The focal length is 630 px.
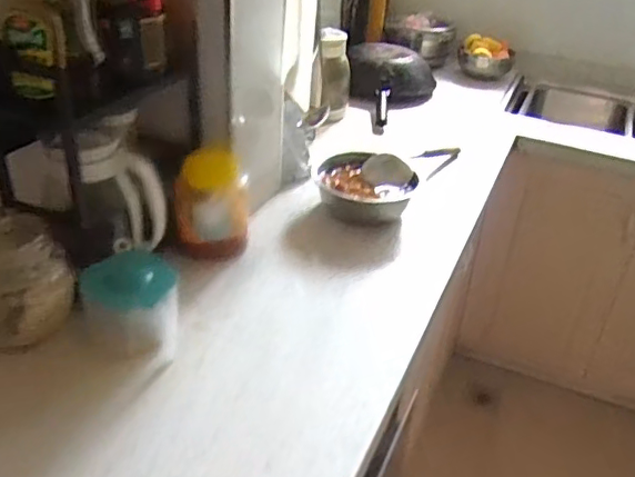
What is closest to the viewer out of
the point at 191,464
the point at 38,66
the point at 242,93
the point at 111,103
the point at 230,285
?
the point at 191,464

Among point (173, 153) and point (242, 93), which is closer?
point (173, 153)

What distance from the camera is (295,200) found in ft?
3.874

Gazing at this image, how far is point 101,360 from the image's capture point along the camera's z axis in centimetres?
82.2

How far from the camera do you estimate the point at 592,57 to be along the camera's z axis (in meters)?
1.968

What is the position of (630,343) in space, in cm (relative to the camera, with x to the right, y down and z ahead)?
(86.3, 28.8, 172.4)

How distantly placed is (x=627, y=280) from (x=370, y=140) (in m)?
0.799

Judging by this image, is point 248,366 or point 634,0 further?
point 634,0

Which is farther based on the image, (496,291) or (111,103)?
(496,291)

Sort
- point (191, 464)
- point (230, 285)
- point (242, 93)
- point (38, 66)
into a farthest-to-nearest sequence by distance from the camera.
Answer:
point (242, 93), point (230, 285), point (38, 66), point (191, 464)

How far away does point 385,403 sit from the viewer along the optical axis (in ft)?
2.577

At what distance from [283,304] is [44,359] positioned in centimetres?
33.6

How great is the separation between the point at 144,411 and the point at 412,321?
400 mm

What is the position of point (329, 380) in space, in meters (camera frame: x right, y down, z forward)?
(0.015, 0.187, 0.827)

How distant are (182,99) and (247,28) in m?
0.199

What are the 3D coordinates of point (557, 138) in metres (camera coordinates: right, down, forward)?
(0.651, -0.271, 1.694)

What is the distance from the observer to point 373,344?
89.4cm

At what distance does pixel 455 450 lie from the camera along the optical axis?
66.53 inches

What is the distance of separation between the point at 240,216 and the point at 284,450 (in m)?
0.416

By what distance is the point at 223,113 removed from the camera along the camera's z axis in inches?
39.72

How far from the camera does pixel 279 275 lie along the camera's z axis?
39.69 inches

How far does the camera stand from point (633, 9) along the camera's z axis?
1.833 meters

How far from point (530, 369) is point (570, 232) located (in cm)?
47.8
